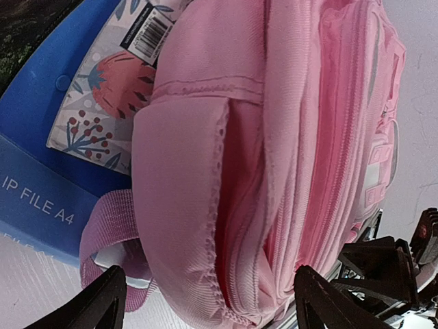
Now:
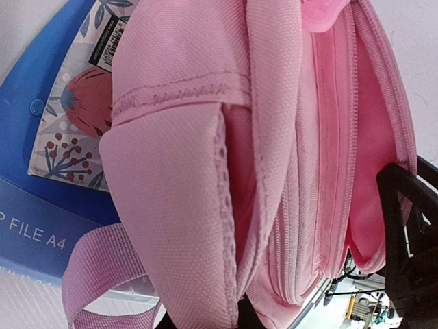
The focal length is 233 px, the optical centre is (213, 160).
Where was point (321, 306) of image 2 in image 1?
hidden
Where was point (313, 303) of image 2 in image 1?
hidden
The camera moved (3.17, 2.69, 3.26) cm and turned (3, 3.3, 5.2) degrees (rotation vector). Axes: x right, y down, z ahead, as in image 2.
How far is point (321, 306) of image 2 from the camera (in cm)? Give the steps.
In image 1: hidden, so can't triangulate
Estimated depth: about 39.3 cm
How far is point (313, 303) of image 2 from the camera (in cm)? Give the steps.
In image 1: hidden, so can't triangulate
Estimated depth: about 35.1 cm
